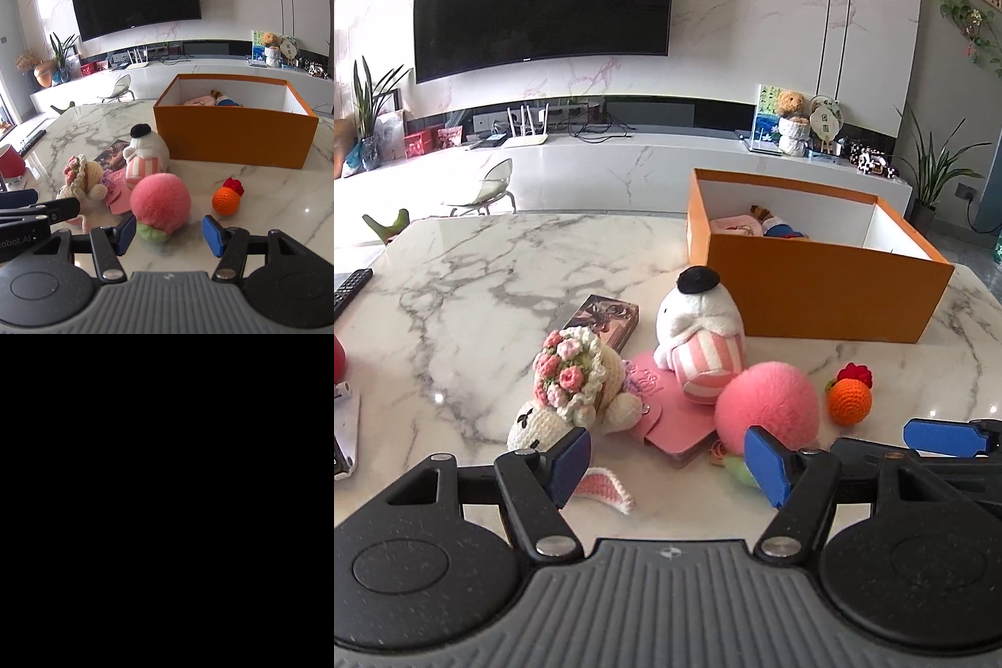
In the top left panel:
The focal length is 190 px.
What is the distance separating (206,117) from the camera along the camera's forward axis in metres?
0.31

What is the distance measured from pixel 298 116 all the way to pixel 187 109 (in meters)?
0.19

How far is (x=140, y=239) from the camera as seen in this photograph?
27.1 centimetres

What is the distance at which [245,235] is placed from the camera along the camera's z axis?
8.9 centimetres

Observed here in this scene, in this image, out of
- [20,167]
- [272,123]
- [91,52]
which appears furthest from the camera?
[91,52]

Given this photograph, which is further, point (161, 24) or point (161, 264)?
point (161, 24)

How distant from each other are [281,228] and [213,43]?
5.566ft

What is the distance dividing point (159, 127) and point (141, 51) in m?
1.61

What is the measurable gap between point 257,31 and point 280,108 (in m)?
1.32

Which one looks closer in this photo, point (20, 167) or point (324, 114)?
point (20, 167)

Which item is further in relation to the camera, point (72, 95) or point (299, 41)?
point (72, 95)

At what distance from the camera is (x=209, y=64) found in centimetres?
134.7

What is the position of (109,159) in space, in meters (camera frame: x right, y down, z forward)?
(-0.118, -0.016, 0.384)

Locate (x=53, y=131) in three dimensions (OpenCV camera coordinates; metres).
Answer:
(-0.412, -0.130, 0.605)

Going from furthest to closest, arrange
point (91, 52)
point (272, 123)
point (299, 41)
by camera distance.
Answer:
point (91, 52) > point (299, 41) > point (272, 123)

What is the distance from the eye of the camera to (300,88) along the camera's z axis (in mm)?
1186

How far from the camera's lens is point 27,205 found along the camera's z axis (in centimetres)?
16.3

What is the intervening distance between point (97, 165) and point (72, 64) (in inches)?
83.37

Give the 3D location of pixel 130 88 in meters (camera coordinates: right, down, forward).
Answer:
(-0.339, -0.728, 1.656)

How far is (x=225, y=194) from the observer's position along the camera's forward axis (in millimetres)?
259

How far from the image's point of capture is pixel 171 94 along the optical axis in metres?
0.41

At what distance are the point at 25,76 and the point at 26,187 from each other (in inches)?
98.30

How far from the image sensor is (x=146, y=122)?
1.723 ft
